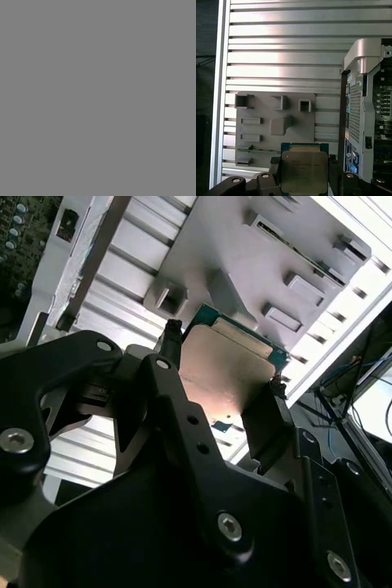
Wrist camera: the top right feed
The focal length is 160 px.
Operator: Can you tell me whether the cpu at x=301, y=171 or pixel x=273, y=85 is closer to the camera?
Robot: the cpu at x=301, y=171
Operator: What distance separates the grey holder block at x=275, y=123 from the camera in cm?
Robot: 29.9 centimeters
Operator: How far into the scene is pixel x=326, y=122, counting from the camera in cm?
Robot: 43.0 centimeters
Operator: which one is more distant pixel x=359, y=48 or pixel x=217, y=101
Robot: pixel x=217, y=101
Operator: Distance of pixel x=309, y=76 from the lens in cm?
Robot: 44.0 centimeters
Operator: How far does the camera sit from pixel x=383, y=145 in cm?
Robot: 38.7 centimeters
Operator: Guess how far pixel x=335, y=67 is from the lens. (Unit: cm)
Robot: 43.3 centimeters
